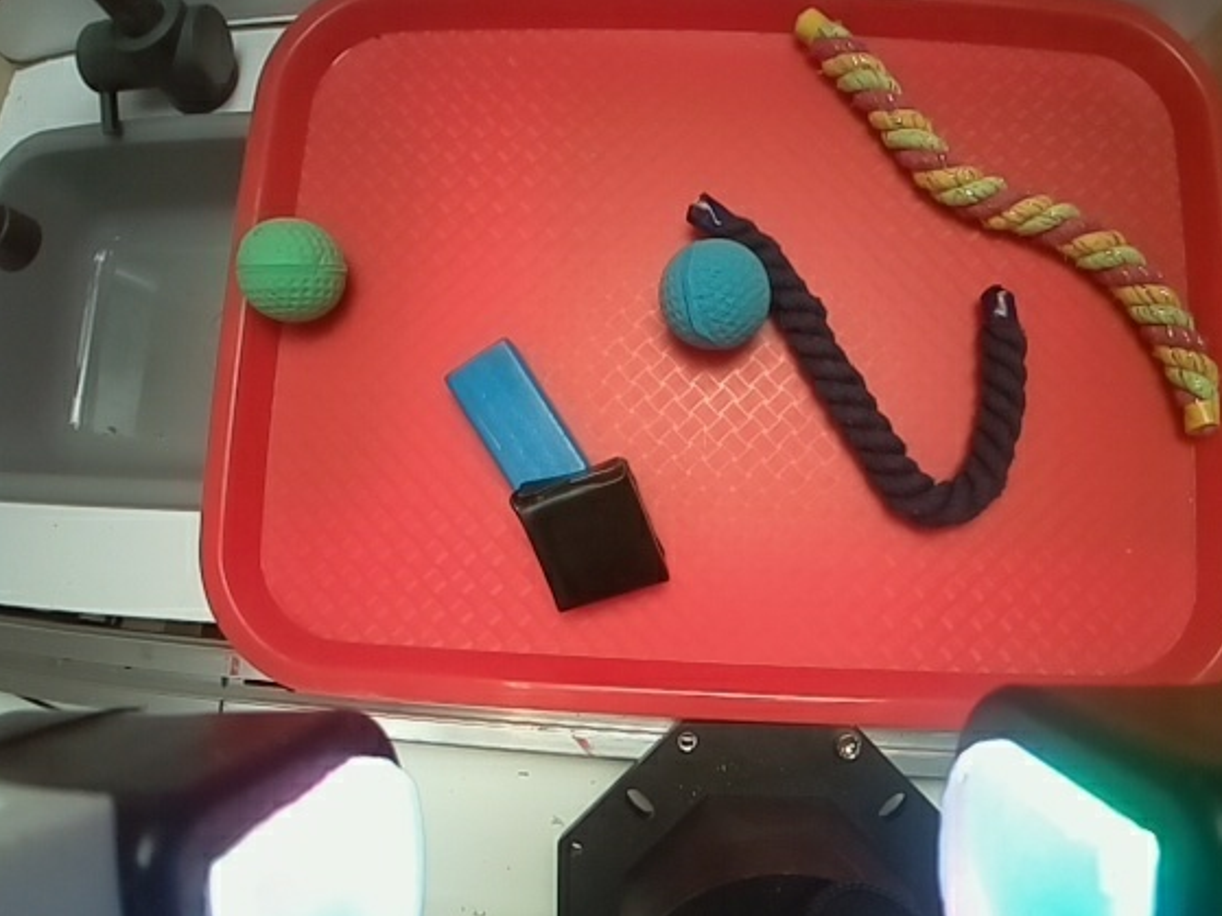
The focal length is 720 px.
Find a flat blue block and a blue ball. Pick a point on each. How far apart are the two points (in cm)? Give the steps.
Flat blue block: at (510, 412), depth ≈ 28.4 cm
Blue ball: at (713, 296), depth ≈ 26.6 cm
Gap across the image ≈ 8.9 cm
Depth gap = 28.4 - 26.6 = 1.8 cm
Total distance = √(gap across the image² + depth gap²) = √(8.9² + 1.8²) = 9.1 cm
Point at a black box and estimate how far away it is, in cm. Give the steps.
Location: (591, 534)
Edges: (567, 477), (614, 595)
Size in the image = √((614 - 567)² + (595 - 477)²) = 127 px
Physical size ≈ 4.8 cm
Depth = focal length · physical size / size in the image = 720 · 4.8 / 127 = 27.2 cm
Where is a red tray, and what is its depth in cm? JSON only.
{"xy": [431, 95], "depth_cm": 31.5}
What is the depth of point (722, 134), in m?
0.306
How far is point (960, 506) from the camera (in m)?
0.279
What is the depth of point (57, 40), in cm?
33.9
